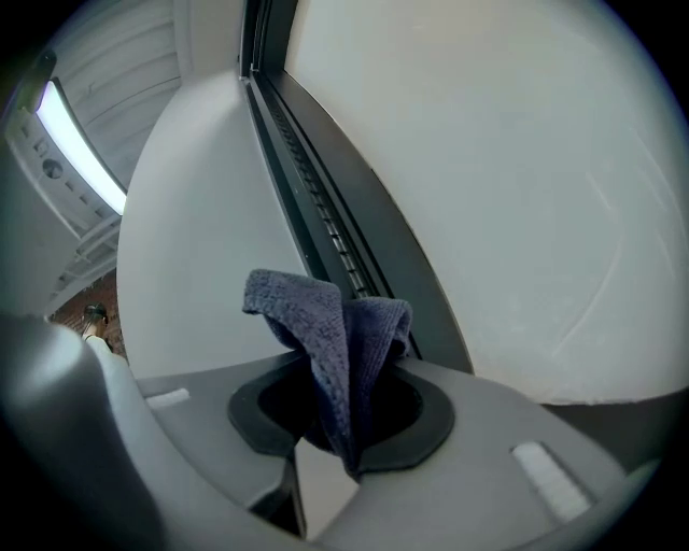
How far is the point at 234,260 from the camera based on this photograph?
0.18 meters

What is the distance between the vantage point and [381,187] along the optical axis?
0.498 ft

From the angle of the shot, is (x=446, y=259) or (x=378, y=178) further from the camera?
(x=378, y=178)

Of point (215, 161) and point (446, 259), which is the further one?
point (215, 161)

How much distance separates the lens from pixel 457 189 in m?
0.10

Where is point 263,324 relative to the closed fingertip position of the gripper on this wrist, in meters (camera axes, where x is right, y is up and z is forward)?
(-0.089, -0.009, 0.070)

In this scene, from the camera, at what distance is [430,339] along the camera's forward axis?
11.6cm

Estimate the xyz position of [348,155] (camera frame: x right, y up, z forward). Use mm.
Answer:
(4, 126, 153)

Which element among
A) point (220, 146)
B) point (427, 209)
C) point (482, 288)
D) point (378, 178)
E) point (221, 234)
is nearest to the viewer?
point (482, 288)

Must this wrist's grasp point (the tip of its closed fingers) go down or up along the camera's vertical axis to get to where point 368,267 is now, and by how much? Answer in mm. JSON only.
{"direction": "up", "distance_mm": 57}

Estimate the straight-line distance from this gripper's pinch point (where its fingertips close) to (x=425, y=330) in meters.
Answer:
0.07

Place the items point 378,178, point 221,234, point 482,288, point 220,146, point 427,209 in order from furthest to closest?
point 220,146 → point 221,234 → point 378,178 → point 427,209 → point 482,288

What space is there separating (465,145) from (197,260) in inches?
11.50

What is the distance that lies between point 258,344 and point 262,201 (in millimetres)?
196

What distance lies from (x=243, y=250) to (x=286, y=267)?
0.06 meters

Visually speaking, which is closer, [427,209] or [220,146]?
[427,209]

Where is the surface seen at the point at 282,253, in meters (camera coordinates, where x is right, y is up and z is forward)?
(-0.080, 0.025, 0.203)

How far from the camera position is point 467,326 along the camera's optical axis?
121mm

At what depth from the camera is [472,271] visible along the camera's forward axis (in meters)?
0.11

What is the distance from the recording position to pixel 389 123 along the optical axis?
118 mm

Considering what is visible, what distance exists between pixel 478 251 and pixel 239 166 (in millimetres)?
343

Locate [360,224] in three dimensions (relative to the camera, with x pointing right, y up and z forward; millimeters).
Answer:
(13, 39, 128)

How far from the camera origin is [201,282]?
163mm

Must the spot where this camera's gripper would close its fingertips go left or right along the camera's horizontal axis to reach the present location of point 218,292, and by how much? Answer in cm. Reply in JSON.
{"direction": "left", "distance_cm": 14.6}

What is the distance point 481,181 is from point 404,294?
0.10 metres

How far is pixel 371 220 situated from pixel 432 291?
0.265ft

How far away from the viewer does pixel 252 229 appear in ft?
0.66
